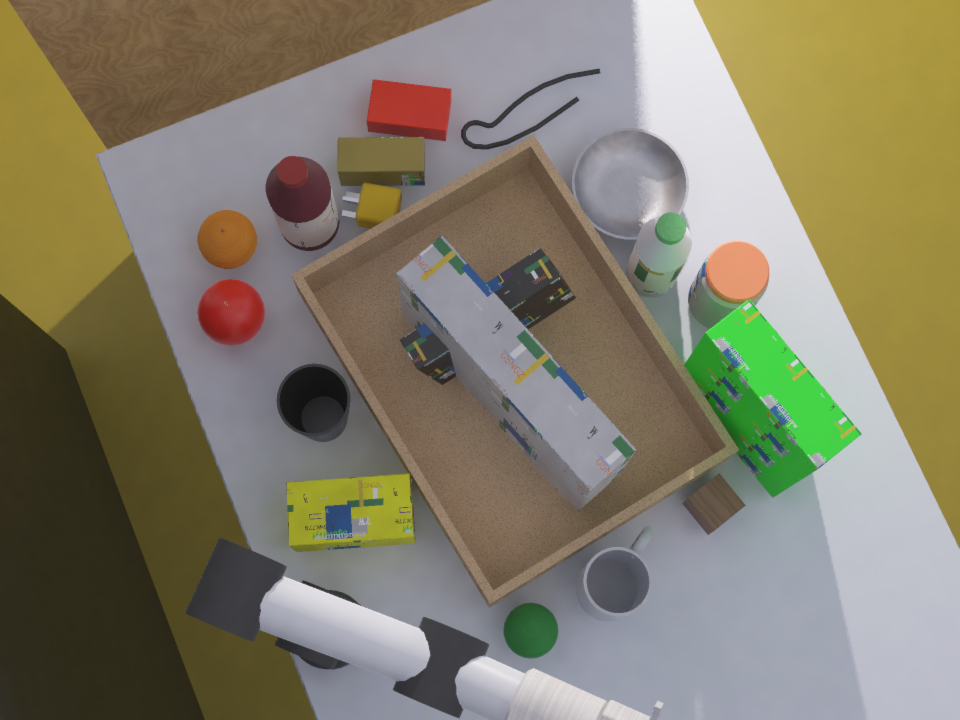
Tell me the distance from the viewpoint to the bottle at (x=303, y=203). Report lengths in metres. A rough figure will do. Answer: Depth: 1.6 metres.
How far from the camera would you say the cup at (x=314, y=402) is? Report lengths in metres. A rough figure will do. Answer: Somewhere near 1.7 metres.
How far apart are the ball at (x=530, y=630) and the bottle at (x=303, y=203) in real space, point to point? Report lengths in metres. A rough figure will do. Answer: I'd say 0.5 metres.
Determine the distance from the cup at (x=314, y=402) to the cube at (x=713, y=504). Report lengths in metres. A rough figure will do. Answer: About 0.4 metres, straight-line.
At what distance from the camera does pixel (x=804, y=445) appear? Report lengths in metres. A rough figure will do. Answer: Roughly 1.4 metres from the viewpoint.
